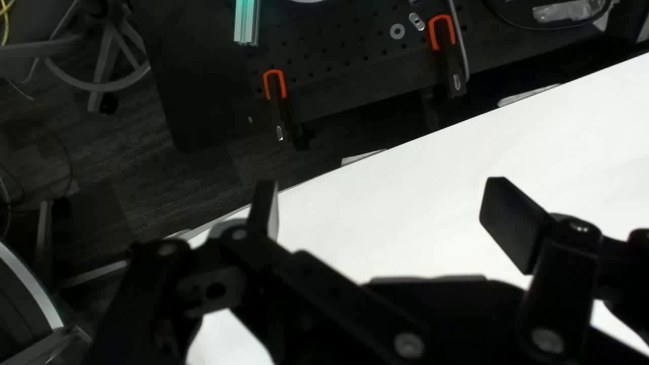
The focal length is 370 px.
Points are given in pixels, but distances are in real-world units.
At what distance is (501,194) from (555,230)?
0.030m

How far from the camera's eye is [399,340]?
0.070 meters

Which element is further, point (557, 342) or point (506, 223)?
point (506, 223)

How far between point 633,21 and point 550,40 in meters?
0.103

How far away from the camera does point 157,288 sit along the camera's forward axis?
3.59 inches

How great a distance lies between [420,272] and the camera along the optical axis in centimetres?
42.6

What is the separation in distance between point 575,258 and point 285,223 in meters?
0.376

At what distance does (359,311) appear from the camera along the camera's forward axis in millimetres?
77

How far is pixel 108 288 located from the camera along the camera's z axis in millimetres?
1450

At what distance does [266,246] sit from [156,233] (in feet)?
4.770

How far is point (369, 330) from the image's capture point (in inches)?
2.84

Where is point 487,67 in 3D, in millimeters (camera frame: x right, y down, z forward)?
(215, -156, 498)

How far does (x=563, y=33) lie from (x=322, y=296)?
550 mm

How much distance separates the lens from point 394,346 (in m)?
0.069

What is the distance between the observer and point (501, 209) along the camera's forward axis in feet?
0.461

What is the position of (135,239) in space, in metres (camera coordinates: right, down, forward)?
(-0.732, 0.210, 1.423)

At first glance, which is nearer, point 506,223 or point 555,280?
point 555,280

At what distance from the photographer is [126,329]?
8.0 cm

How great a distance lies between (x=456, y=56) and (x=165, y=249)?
476mm

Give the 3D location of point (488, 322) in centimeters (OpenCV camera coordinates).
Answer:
(3.5, 3.0, 8.1)
